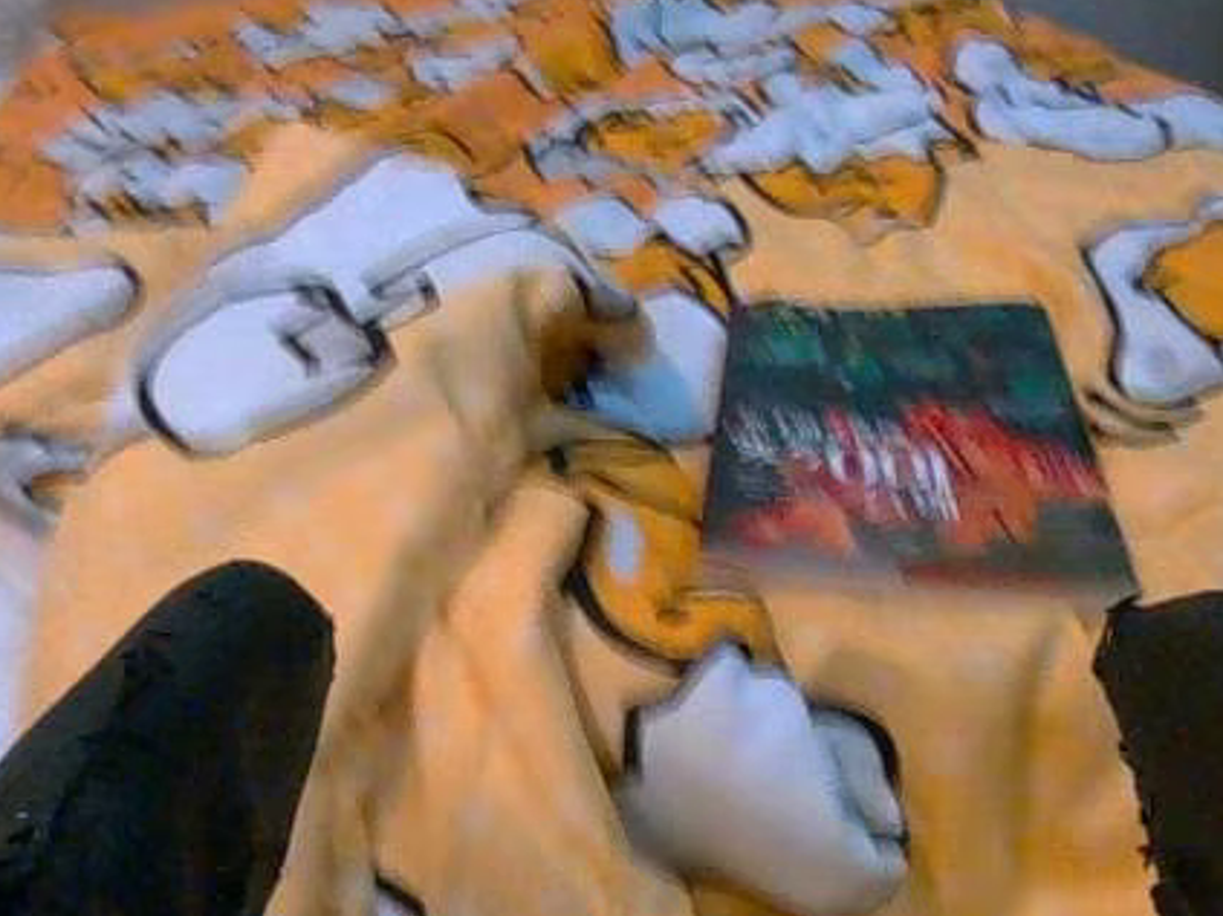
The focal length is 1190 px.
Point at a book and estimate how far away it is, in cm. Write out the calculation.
Pixel: (894, 443)
Opposite edges: (716, 428), (1091, 452)
Apparent span = √((1091 - 716)² + (452 - 428)²) = 376 px
True span ≈ 12.8 cm
Depth = focal length · true span / apparent span = 1190 · 12.8 / 376 = 40.5 cm
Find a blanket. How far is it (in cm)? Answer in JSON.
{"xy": [706, 905], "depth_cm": 29.1}
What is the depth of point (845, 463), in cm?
39.9
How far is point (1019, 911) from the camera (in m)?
0.304
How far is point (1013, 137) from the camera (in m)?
0.684
